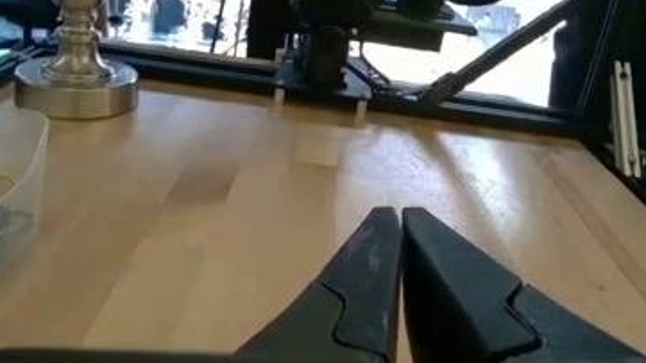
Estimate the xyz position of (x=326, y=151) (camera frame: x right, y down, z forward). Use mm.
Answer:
(4, -33, 613)

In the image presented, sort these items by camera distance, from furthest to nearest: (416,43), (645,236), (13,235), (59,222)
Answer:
(416,43)
(645,236)
(59,222)
(13,235)

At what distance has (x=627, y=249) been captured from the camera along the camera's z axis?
51.3cm

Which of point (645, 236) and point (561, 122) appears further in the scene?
point (561, 122)

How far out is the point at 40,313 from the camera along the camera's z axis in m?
0.34

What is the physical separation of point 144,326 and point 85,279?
2.34 inches

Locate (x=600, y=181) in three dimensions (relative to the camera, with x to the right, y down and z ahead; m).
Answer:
(0.312, 0.000, 0.648)

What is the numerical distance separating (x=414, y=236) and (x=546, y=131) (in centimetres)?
74.4

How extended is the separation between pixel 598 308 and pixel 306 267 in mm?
214

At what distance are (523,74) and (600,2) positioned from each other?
15.1cm

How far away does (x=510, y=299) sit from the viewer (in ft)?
0.23

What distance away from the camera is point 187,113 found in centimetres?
65.2

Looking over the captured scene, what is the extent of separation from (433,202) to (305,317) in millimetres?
486

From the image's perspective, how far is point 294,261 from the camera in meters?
0.42

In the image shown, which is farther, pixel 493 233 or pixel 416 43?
pixel 416 43

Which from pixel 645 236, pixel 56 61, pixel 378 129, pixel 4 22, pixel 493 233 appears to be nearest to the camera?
pixel 493 233

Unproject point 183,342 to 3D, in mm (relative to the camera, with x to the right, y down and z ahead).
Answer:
(-79, 90, 336)

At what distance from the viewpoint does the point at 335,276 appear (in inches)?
3.03

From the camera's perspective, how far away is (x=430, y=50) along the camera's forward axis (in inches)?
43.12

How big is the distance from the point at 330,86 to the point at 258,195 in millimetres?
281

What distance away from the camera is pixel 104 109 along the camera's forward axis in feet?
1.99

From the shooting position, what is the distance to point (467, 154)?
0.66m

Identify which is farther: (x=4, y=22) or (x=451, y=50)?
(x=4, y=22)
